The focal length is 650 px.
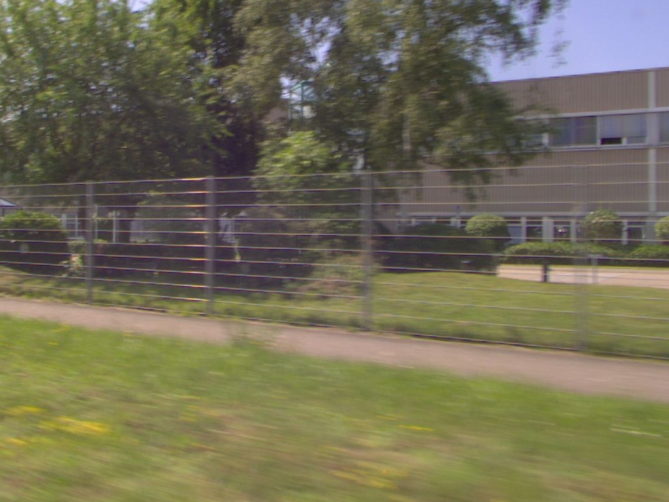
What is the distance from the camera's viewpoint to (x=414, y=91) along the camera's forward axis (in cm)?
1312

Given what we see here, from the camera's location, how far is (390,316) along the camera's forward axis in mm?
9469

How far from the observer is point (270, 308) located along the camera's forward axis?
10215 millimetres

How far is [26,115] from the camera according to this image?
1337cm

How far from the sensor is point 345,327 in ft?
29.6

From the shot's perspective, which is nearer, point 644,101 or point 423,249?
point 423,249

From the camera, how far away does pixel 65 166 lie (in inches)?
532

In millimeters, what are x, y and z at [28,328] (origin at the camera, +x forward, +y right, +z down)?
(7517, -3728, 924)

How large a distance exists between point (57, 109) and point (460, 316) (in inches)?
350

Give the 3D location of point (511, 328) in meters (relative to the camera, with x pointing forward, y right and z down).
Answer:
(8.34, 2.07, 0.87)

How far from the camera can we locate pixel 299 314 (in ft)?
32.4

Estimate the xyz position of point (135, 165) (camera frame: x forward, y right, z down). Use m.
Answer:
(13.49, -4.27, -1.77)

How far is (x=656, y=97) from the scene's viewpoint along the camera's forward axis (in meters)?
37.7

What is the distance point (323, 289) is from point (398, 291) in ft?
3.89

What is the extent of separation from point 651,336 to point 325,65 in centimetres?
1035

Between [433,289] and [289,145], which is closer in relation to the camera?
[433,289]

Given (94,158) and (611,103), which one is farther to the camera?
(611,103)

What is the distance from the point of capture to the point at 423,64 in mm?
12838

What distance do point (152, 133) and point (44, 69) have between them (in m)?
2.55

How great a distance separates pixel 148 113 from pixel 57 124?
200cm

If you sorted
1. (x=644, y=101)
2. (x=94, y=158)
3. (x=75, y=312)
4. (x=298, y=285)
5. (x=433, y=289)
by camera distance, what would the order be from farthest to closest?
(x=644, y=101) → (x=94, y=158) → (x=298, y=285) → (x=433, y=289) → (x=75, y=312)

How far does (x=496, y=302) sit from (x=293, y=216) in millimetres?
4551

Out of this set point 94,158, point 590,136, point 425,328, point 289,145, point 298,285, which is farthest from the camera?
point 590,136
